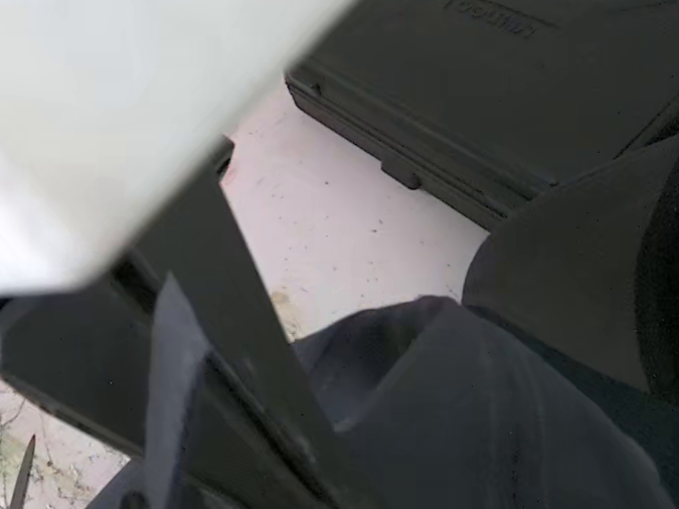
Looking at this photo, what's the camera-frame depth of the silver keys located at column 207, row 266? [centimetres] No silver keys in this image.
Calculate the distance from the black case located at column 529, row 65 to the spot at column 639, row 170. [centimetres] 10.0 cm.
